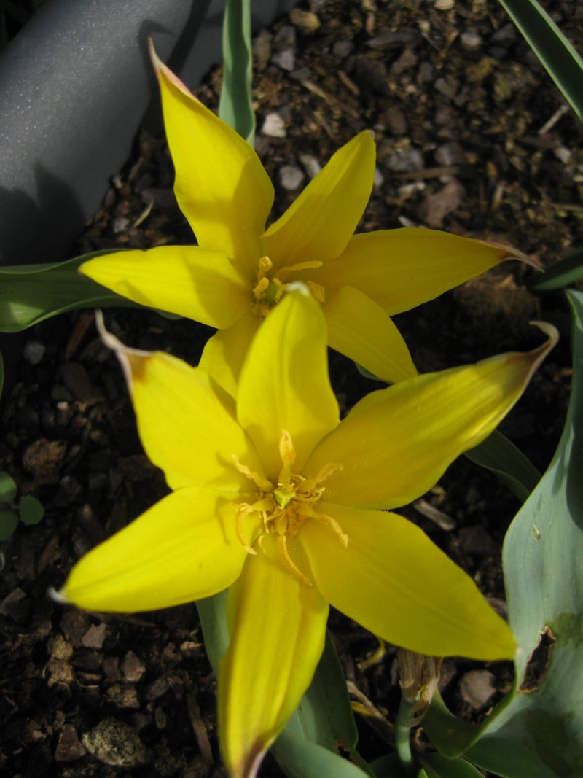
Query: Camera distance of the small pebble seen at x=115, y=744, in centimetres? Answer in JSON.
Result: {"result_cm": 28.7}
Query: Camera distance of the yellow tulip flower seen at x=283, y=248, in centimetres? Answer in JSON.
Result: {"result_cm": 27.2}
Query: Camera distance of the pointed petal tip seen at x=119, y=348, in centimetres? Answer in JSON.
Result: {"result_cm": 20.5}
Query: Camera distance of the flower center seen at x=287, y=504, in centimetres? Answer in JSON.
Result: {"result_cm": 24.7}
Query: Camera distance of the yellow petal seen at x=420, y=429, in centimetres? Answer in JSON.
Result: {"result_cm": 22.8}
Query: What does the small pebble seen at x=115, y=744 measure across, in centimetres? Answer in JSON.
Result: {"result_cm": 1.2}
